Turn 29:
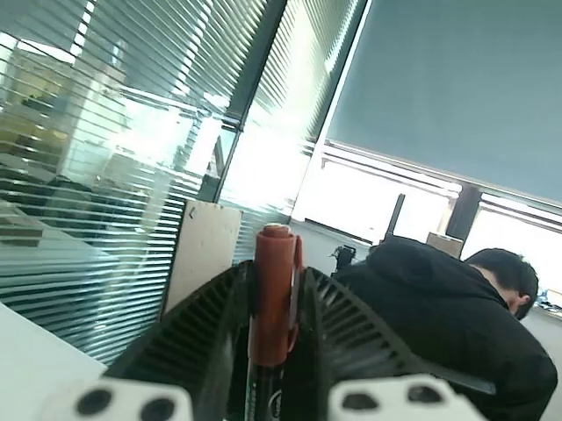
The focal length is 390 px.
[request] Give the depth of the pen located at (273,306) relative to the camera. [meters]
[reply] 0.13 metres
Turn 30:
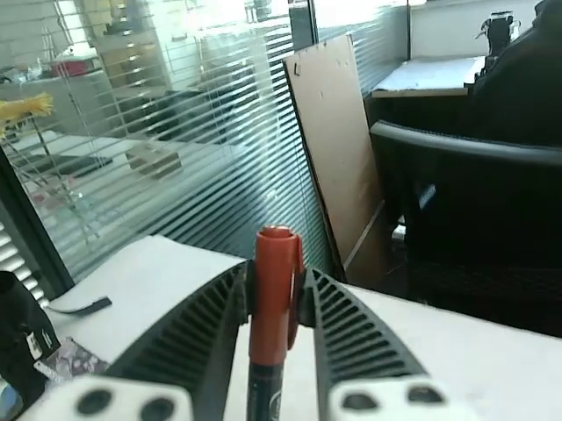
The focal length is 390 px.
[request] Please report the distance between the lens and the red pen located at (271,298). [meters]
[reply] 0.13 metres
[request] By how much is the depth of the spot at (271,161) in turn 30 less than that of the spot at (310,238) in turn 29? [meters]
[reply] 1.36 metres
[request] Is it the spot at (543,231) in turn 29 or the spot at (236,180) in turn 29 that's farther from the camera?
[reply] the spot at (543,231) in turn 29
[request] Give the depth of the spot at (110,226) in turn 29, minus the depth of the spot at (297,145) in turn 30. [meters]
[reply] -0.17 metres
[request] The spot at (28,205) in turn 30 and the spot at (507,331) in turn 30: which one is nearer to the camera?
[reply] the spot at (507,331) in turn 30
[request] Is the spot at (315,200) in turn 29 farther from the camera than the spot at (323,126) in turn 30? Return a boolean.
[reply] true
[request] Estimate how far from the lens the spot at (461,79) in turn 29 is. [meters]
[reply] 2.28 metres
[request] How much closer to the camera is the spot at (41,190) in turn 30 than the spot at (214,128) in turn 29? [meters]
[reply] 0.75 metres
